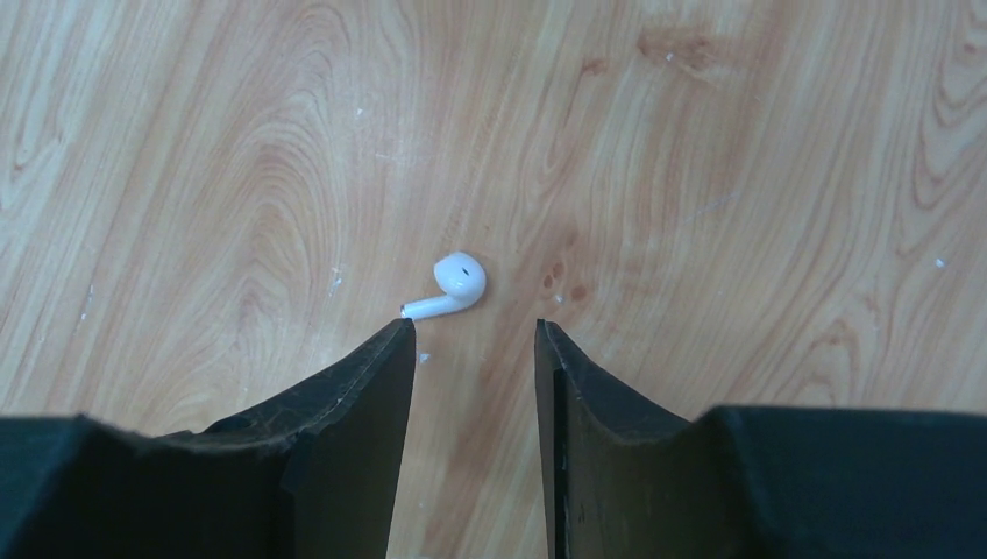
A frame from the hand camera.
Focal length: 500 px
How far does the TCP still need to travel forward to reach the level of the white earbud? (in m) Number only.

0.024

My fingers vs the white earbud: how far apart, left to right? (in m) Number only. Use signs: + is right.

-0.003

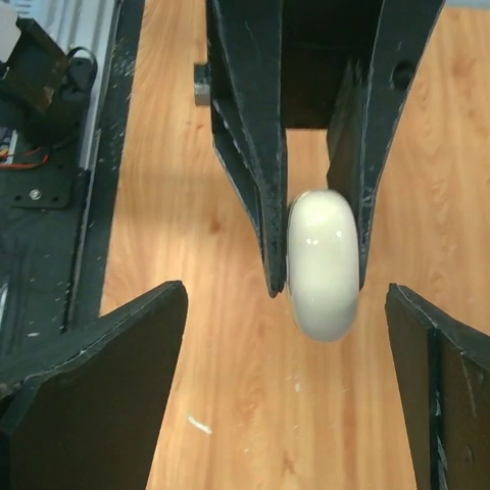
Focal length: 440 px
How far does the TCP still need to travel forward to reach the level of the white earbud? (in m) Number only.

0.008

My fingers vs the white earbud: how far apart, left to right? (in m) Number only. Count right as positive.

0.013

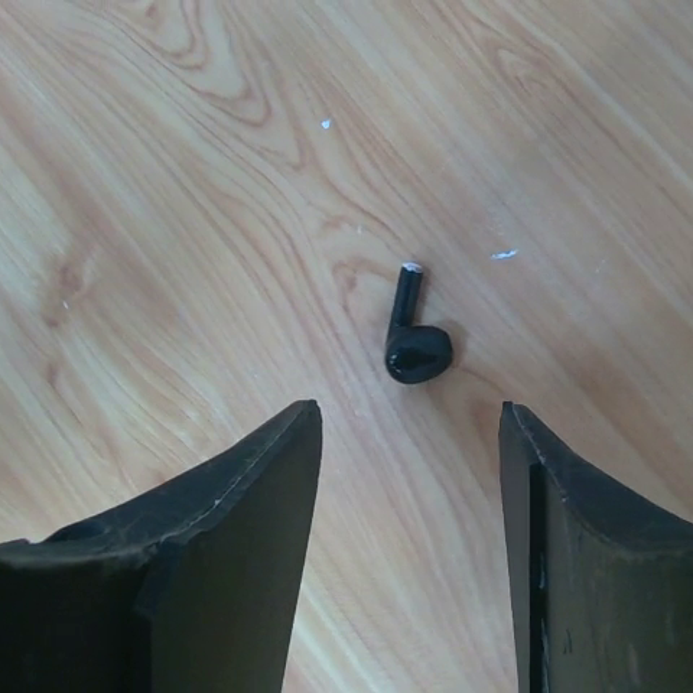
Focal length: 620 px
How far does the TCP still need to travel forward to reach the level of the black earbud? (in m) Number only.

0.024

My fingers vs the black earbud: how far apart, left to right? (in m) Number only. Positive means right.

0.004

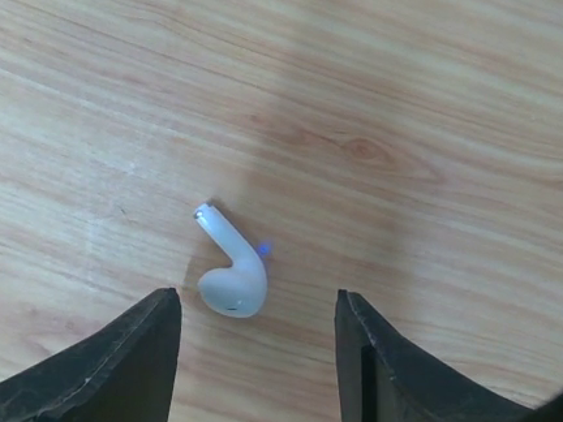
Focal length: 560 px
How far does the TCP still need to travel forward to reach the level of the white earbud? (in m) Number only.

0.009

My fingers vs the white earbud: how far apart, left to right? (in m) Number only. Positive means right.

-0.006

